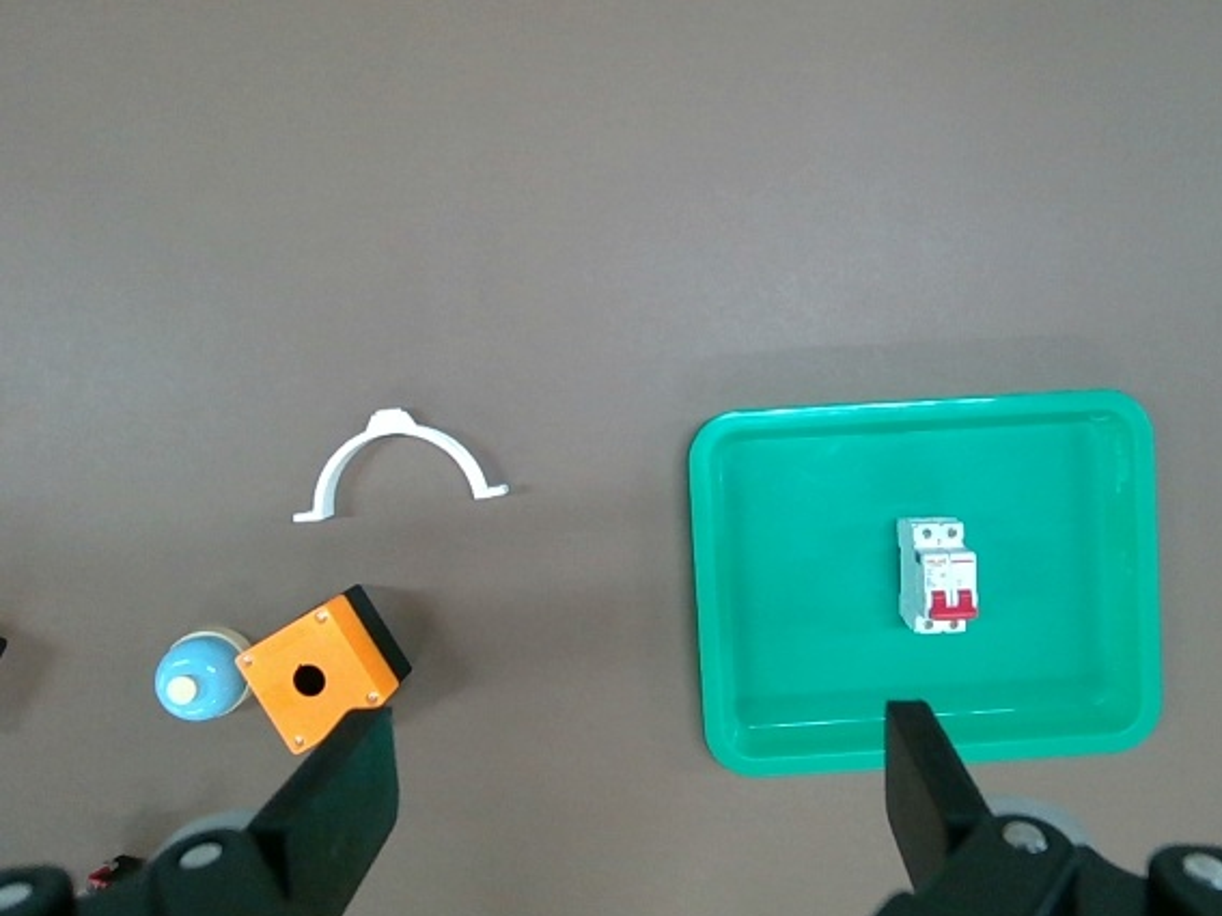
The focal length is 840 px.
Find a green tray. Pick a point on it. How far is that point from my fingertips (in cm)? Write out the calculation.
Where the fingertips would meet: at (639, 718), depth ≈ 16.4 cm
Green tray: at (802, 492), depth ≈ 61.8 cm
Forward = object depth − fingertip depth = 61.8 − 16.4 = 45.4 cm
Right of the fingertips ≈ 9.1 cm
Down from the fingertips ≈ -0.2 cm
Total distance = √(forward² + right² + down²) = √(45.4² + 9.1² + (-0.2)²) = 46.3 cm
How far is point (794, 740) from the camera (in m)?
0.612
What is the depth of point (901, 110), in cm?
60.7
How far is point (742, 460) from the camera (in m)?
0.616
